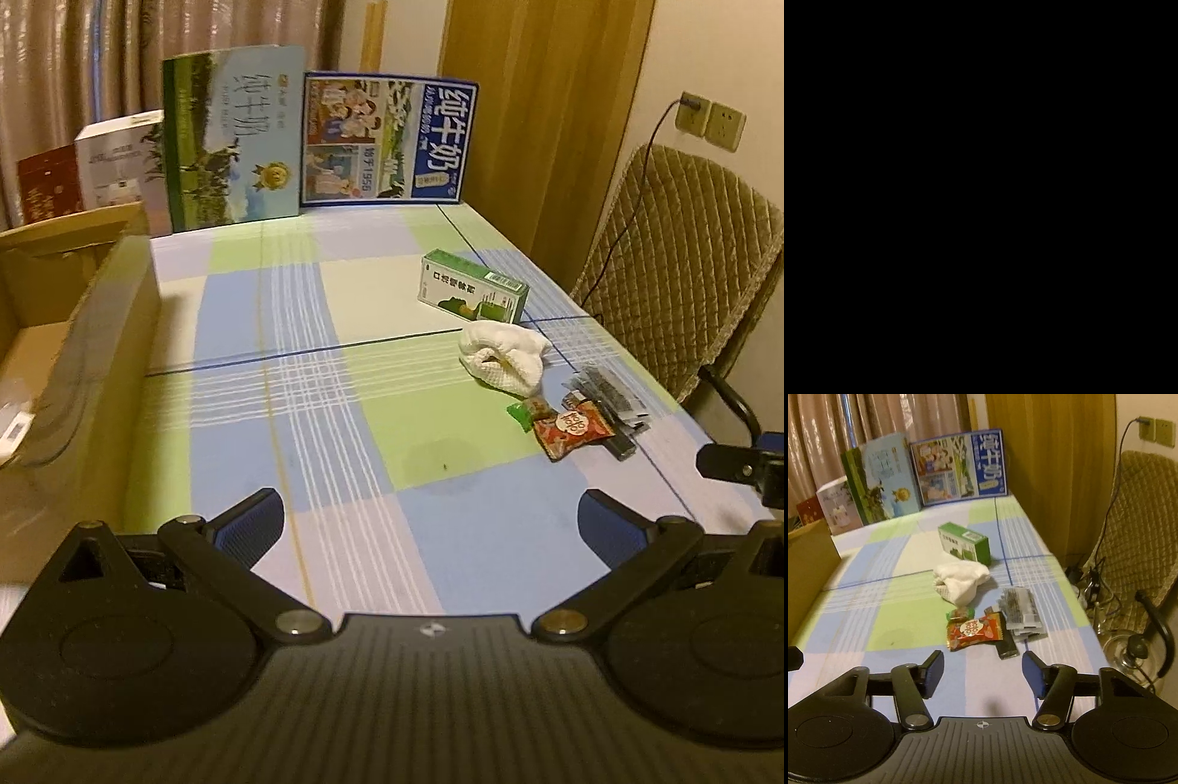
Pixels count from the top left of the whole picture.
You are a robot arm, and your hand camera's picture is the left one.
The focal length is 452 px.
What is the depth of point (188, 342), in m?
0.409
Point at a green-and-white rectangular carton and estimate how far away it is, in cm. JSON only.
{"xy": [474, 295], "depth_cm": 47.1}
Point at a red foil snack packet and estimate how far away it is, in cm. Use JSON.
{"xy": [572, 427], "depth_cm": 36.8}
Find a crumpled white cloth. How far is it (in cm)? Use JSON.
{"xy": [505, 358], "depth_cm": 39.6}
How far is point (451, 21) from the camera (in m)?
0.613
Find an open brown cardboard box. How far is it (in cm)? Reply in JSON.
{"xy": [99, 339], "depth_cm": 25.0}
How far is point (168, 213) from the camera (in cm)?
55.5
